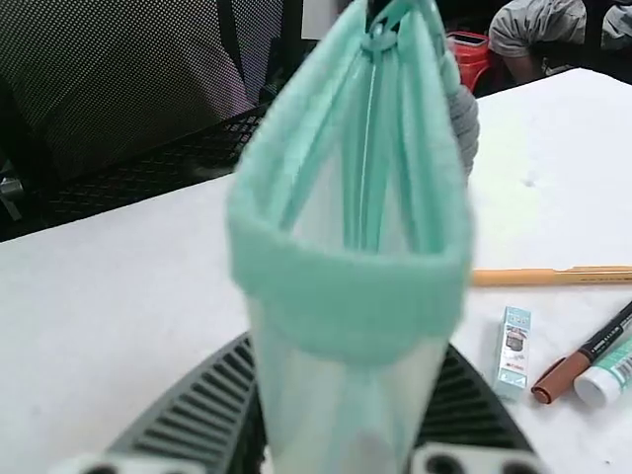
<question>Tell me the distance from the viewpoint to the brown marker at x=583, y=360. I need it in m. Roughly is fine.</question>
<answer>0.27</answer>
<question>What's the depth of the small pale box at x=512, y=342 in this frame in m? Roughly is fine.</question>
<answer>0.28</answer>
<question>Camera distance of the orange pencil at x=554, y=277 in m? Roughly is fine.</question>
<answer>0.32</answer>
